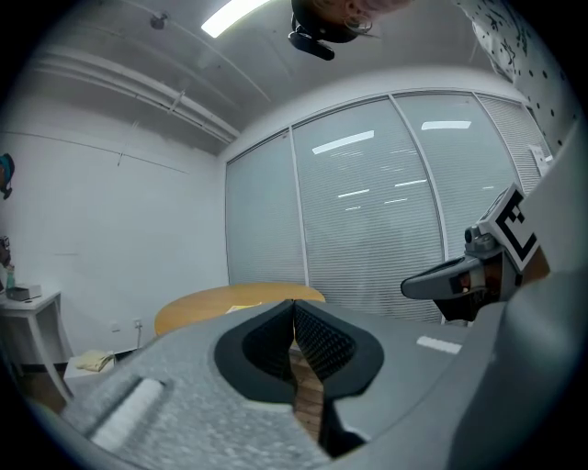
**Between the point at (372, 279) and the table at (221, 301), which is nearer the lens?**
the table at (221, 301)

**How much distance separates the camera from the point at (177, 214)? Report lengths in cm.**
142.3 cm

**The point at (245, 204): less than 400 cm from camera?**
yes

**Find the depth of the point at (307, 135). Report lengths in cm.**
130.4 cm

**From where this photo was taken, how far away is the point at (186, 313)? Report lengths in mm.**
568 mm

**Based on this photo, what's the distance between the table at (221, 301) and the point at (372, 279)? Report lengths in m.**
1.089 m

